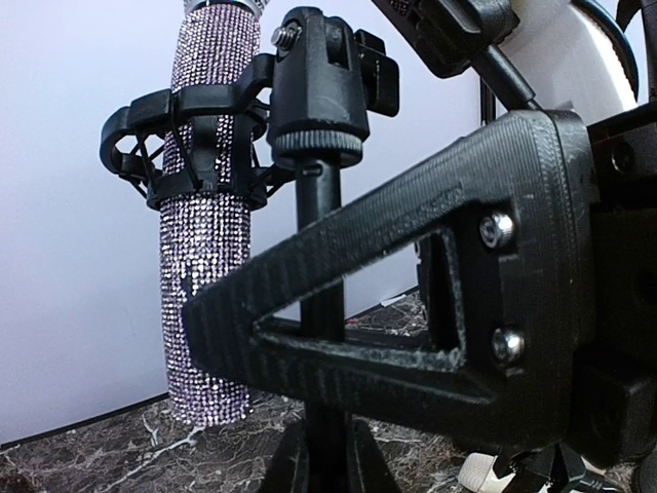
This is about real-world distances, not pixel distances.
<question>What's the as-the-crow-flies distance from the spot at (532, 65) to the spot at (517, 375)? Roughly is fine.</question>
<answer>around 0.08 m</answer>
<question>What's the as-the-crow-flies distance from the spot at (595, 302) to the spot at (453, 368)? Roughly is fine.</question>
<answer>around 0.03 m</answer>
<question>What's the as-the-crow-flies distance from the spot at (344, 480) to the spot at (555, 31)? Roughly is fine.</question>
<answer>around 0.12 m</answer>
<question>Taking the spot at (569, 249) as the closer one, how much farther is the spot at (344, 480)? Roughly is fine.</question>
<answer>around 0.03 m</answer>
